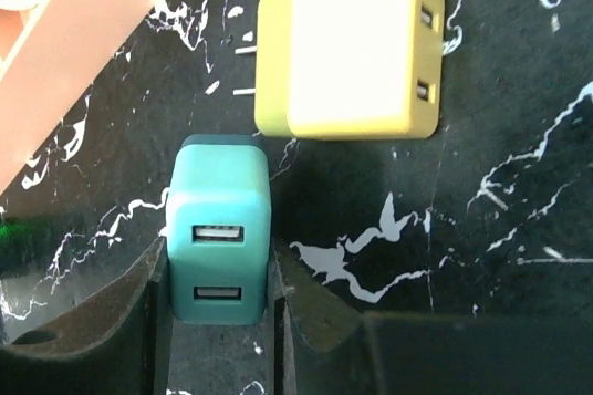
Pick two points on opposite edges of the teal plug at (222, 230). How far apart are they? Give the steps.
Physical size ≈ 2.6 cm
Edges: (166, 230), (269, 230)
Size in the image = 269 - 166 = 103 px
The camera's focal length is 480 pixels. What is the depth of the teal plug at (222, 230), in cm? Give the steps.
Distance = focal length * physical size / size in the image = 480 * 2.6 / 103 = 12.1 cm
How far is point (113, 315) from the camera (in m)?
0.085
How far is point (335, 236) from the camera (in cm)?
15.1
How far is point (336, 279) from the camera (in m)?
0.151
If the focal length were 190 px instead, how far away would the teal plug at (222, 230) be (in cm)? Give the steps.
Distance = focal length * physical size / size in the image = 190 * 2.6 / 103 = 4.8 cm
